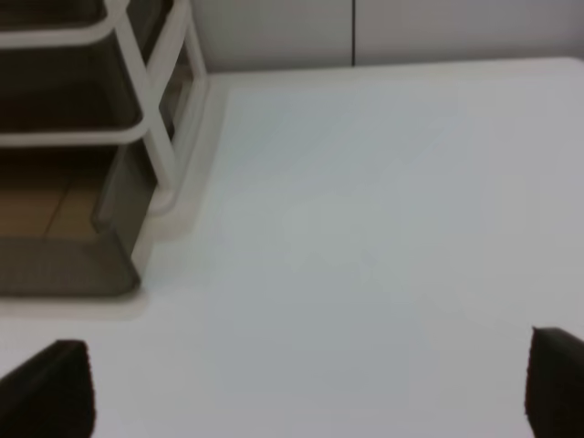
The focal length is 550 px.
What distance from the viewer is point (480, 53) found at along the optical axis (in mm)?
721

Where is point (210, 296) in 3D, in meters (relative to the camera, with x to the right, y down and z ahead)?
(-0.072, 0.066, 0.478)

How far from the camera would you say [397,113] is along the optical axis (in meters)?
0.633

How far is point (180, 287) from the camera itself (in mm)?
484

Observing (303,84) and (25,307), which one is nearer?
(25,307)

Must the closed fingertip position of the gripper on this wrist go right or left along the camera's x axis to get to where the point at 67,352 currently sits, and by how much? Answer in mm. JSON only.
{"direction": "left", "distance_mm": 46}

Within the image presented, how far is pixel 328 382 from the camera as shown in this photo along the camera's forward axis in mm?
424

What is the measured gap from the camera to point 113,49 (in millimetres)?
426

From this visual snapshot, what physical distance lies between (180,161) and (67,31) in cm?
18.7

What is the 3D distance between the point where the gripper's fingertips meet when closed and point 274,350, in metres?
0.331

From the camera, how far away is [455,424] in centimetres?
40.1

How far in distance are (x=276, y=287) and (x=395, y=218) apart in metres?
0.136

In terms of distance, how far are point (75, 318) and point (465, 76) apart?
51.0 centimetres

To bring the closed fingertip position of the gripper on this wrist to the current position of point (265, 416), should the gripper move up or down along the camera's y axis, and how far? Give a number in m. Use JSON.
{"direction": "down", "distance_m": 0.114}

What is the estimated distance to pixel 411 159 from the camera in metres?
0.582

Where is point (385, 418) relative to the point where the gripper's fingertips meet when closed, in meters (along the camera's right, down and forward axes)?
(0.064, 0.114, 0.285)

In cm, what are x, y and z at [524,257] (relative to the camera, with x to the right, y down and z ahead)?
(20.3, 3.4, 49.5)

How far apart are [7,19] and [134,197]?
6.64 inches

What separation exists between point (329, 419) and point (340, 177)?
248 mm

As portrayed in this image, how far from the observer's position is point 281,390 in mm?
421

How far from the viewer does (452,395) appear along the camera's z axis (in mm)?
414

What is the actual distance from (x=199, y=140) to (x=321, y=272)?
221 millimetres

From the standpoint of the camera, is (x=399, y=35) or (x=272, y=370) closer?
(x=272, y=370)

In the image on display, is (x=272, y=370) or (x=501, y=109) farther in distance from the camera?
(x=501, y=109)

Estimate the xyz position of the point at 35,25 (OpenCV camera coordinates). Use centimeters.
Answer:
(-18.4, -13.9, 39.9)
